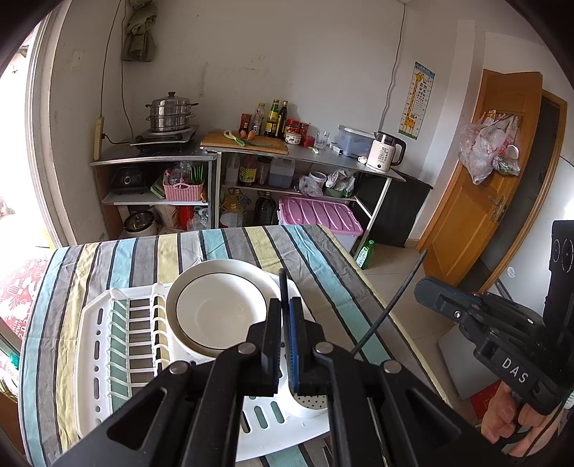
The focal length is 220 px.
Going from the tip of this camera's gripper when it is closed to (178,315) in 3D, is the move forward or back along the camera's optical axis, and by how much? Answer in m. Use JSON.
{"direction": "forward", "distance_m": 0.111}

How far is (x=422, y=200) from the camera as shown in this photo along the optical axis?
1.66 meters

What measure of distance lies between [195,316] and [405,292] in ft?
5.29

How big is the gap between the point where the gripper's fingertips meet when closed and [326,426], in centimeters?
21.7

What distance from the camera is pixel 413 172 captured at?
170.9 cm

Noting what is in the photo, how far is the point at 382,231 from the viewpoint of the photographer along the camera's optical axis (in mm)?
1822

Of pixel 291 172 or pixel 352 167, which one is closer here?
pixel 352 167

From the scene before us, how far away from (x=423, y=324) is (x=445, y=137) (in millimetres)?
1551

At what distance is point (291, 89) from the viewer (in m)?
1.18

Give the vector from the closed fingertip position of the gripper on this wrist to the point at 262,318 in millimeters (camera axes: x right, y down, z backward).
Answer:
(-26, 56, -139)

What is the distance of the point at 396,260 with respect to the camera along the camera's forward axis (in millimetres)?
1769

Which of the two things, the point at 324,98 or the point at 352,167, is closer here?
the point at 352,167

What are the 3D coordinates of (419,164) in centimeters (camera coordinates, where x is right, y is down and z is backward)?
(124.9, -76.0, -165.3)

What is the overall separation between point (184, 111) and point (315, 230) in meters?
0.99

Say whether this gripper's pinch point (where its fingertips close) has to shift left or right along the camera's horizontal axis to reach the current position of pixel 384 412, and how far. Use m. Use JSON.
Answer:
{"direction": "right", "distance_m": 0.033}

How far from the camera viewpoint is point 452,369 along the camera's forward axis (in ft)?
2.94

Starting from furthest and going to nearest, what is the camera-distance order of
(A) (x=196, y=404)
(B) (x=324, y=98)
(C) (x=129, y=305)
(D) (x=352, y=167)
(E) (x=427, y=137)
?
(E) (x=427, y=137)
(B) (x=324, y=98)
(D) (x=352, y=167)
(C) (x=129, y=305)
(A) (x=196, y=404)

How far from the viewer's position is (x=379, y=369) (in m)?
0.07

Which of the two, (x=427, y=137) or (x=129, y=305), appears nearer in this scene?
(x=129, y=305)

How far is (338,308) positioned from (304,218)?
3.344ft

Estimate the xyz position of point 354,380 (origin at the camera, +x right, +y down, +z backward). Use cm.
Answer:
(2.3, 4.4, -6.0)

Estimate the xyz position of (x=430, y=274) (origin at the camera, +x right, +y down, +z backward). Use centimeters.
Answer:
(127.7, 24.3, -160.7)

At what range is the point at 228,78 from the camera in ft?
3.50

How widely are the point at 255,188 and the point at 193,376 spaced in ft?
4.72

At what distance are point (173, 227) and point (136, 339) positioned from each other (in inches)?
50.11

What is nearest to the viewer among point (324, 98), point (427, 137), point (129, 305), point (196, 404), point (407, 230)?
point (196, 404)

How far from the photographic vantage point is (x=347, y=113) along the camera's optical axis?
4.317 feet
